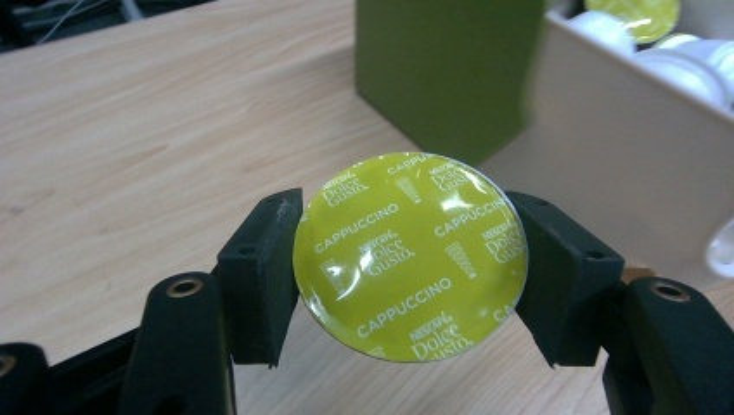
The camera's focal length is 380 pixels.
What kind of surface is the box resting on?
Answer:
A light wood-grain tabletop.
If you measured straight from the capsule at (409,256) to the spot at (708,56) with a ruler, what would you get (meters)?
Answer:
0.211 meters
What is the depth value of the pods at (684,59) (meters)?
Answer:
0.178 meters
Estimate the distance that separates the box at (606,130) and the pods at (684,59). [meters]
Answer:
0.067 meters
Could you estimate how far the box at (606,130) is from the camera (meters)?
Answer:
0.156 meters
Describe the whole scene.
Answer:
A dark gripper holds a coffee capsule with a shiny lime-green lid printed with "Nescafé Dolce Gusto" and "Cappuccino". Behind it, on a light wood-grain surface, is an open box with a green side and more capsules inside.
